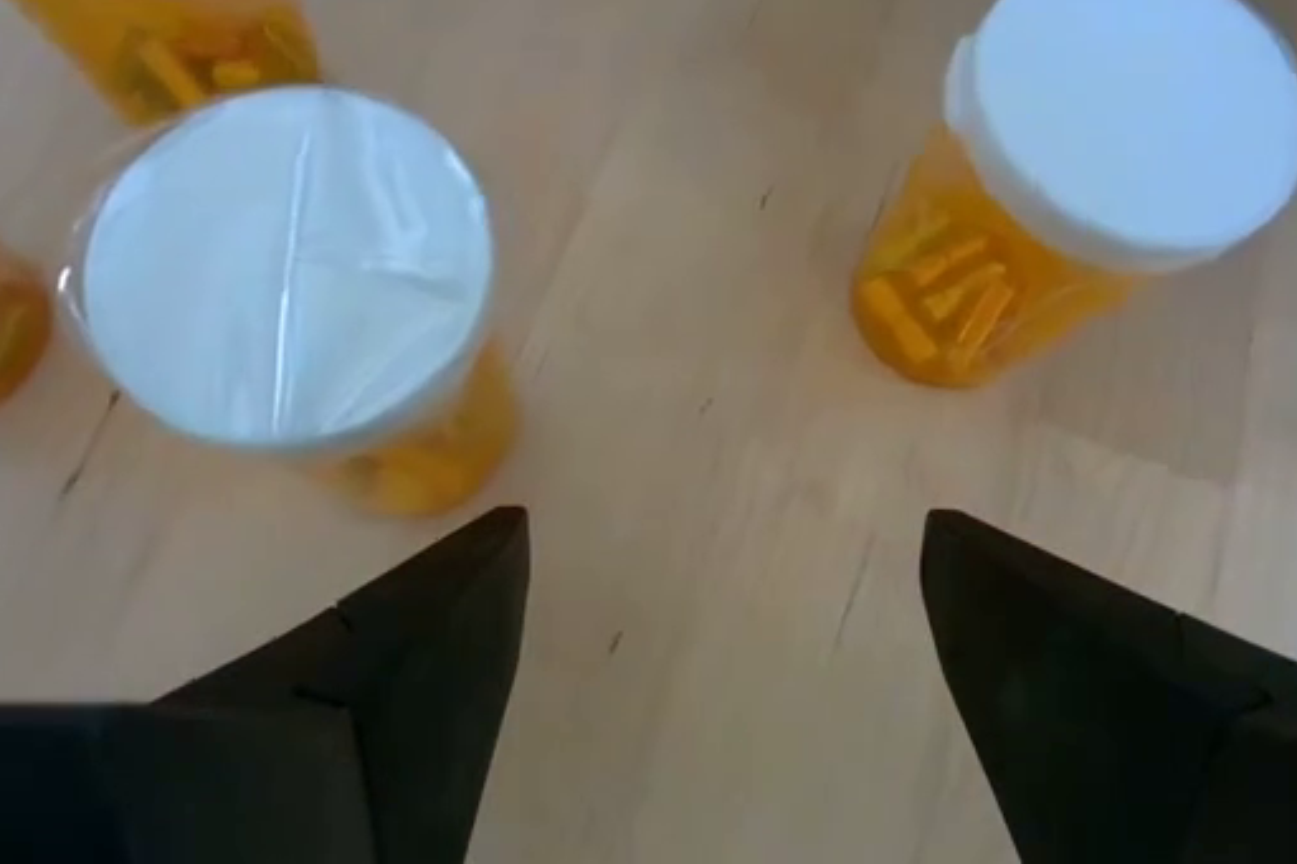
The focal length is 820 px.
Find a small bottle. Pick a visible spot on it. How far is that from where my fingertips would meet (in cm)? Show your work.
Where the fingertips would meet: pixel (724, 559), depth ≈ 11.0 cm
Small bottle: pixel (1110, 158), depth ≈ 10.3 cm
Ahead = object depth - fingertip depth = 10.3 - 11.0 = -0.7 cm
Right of the fingertips ≈ 4.9 cm
Down from the fingertips ≈ -5.2 cm
Straight-line distance = √(ahead² + right² + down²) = √((-0.7)² + 4.9² + (-5.2)²) = 7.2 cm
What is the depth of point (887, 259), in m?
0.158
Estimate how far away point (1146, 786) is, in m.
0.064
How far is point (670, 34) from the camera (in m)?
0.187
